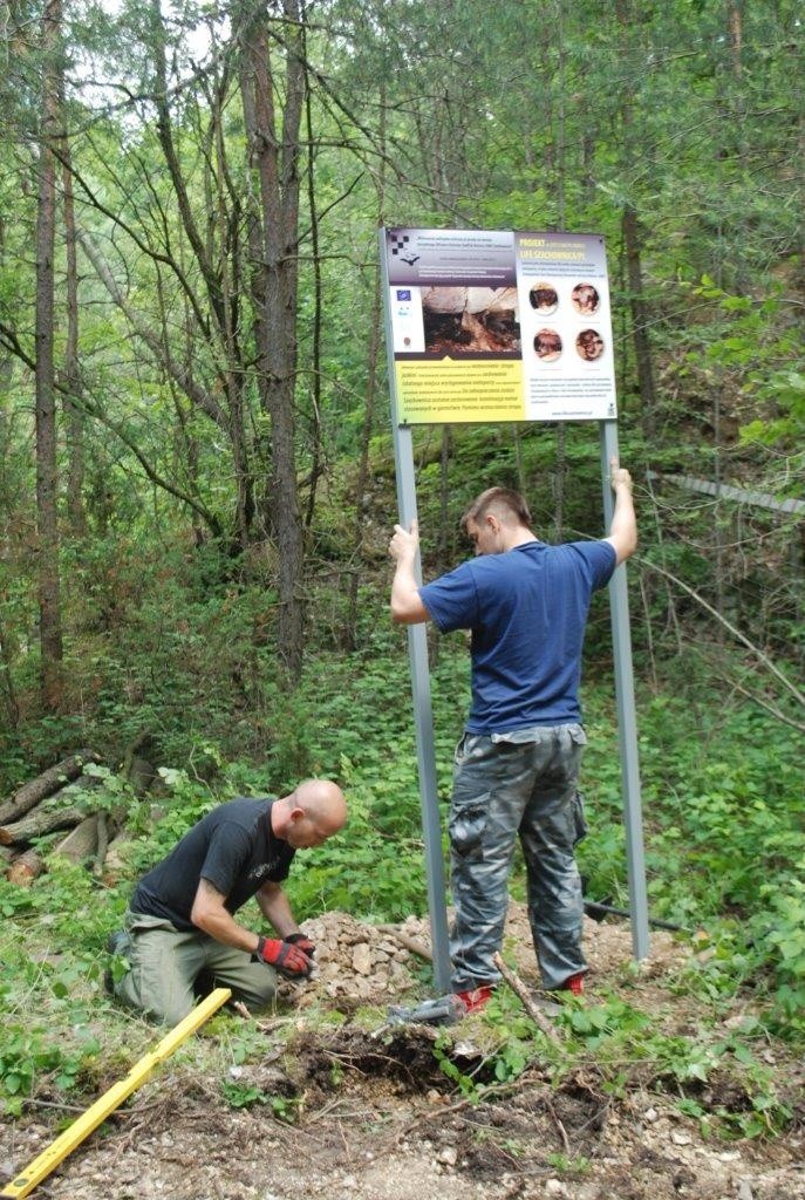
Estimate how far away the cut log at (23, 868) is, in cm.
764.5
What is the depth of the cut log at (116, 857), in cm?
736.9
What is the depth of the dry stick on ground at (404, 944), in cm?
505.1
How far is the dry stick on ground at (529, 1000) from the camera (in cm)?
408.6
